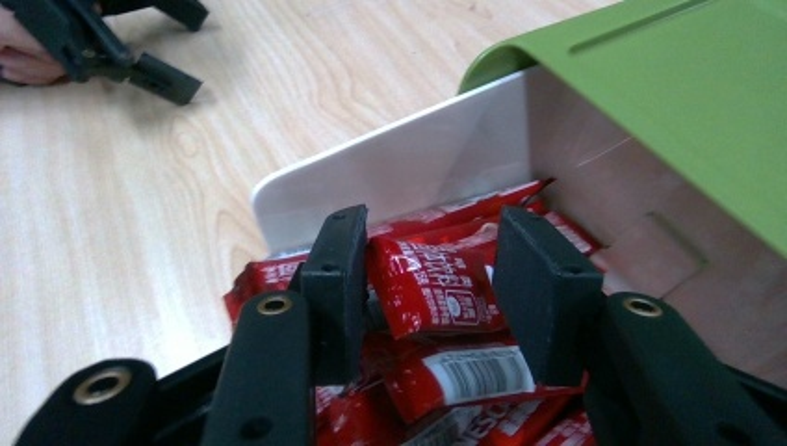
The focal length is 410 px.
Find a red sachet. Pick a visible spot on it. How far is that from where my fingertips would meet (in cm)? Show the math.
Where the fingertips would meet: at (424, 246), depth ≈ 11.2 cm
Red sachet: at (429, 283), depth ≈ 9.8 cm
Forward = object depth - fingertip depth = 9.8 - 11.2 = -1.4 cm
Right of the fingertips ≈ 0.0 cm
Down from the fingertips ≈ 0.8 cm
Total distance = √(forward² + right² + down²) = √((-1.4)² + 0.0² + 0.8²) = 1.6 cm
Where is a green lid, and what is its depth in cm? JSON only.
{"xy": [676, 64], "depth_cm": 12.8}
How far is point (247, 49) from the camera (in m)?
0.336
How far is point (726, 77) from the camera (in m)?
0.125
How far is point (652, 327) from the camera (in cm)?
6.2
